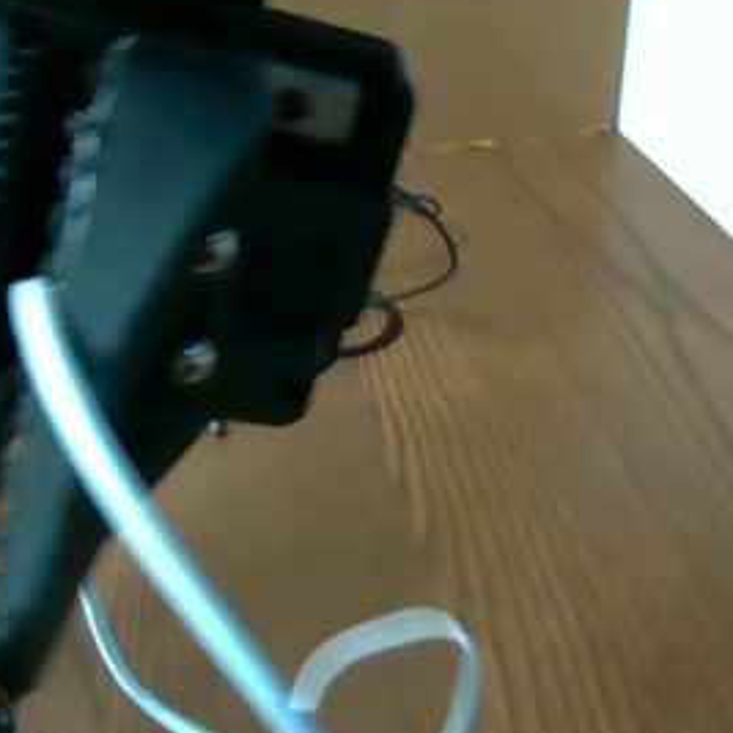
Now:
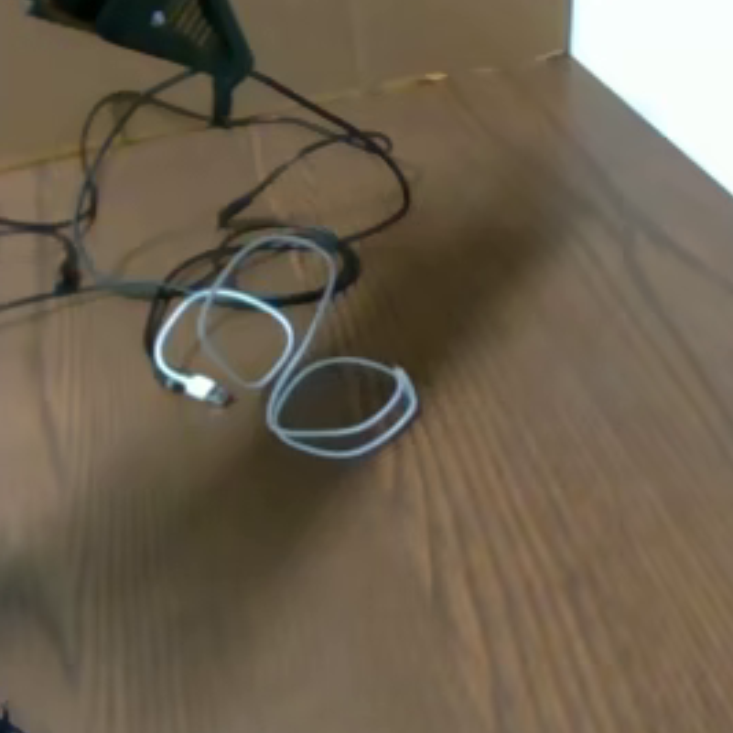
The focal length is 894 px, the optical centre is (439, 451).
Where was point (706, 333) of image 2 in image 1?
out of view
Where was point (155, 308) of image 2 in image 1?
hidden
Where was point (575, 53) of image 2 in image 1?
[622, 128]
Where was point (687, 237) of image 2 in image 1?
[726, 315]
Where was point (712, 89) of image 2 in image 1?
out of view
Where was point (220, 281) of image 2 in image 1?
hidden
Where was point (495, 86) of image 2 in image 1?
[544, 157]
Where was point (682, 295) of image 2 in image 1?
[719, 371]
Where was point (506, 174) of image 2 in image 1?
[551, 243]
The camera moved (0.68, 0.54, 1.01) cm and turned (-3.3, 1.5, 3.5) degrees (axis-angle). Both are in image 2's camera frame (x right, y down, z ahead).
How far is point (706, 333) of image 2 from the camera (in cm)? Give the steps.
Match in image 1: out of view, so can't triangulate
Depth by eye ≈ 59.5 cm
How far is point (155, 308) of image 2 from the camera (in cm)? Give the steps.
Match in image 1: hidden, so can't triangulate
Depth by eye ≈ 65.4 cm
